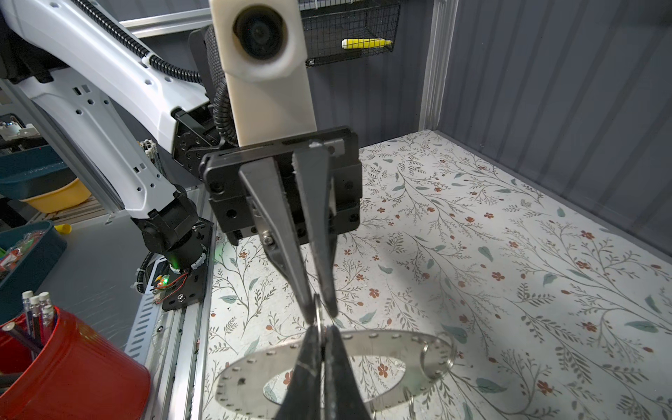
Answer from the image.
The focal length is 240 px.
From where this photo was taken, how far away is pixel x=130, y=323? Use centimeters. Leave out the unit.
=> 40.4
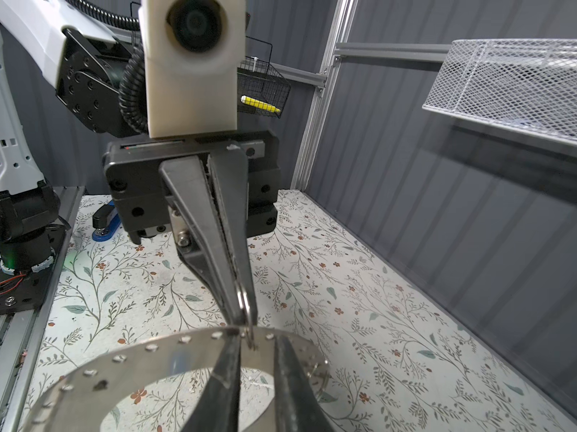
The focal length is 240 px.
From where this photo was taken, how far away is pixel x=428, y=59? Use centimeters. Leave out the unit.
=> 57.4
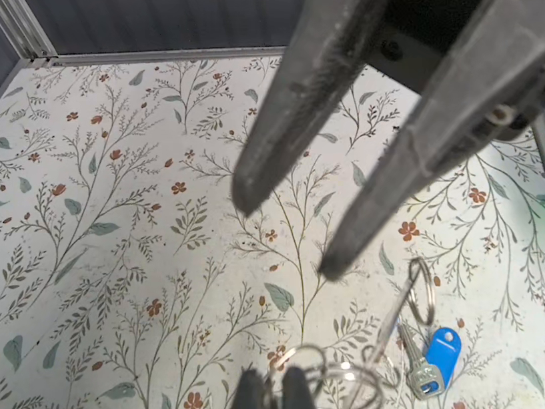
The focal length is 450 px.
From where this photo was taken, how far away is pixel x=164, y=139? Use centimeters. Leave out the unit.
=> 55.2
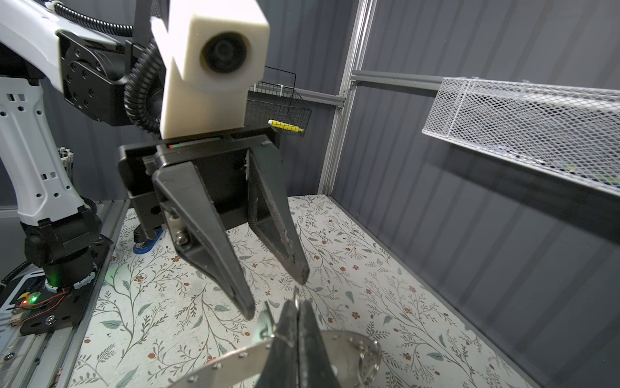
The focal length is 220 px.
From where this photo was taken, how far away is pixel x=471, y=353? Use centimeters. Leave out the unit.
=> 43.2
